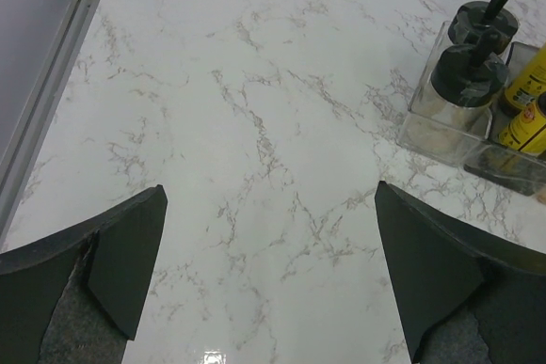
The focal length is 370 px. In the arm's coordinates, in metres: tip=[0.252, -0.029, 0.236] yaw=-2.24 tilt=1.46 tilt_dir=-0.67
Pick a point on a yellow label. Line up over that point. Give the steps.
Yellow label: pixel (530, 133)
Going straight down, the gripper lands at: (270, 304)
Error right in the picture ≈ 0.246 m
Error up in the picture ≈ 0.135 m
Picture right, in the arm's axes = (cos(yaw), sin(yaw)) = (cos(-2.24), sin(-2.24)) = (-0.620, -0.784)
Picture up, in the arm's axes = (-sin(yaw), cos(yaw)) = (0.784, -0.620)
Move = error right × picture right + error up × picture up = 0.246 × (-0.620, -0.784) + 0.135 × (0.784, -0.620) = (-0.047, -0.277) m
Target = tip + move = (0.252, -0.029) + (-0.047, -0.277) = (0.205, -0.306) m
Distance to move = √((-0.047)² + (-0.277)²) = 0.281 m
Lined up before moving (within 0.02 m)? 0.281 ≥ 0.02, so no
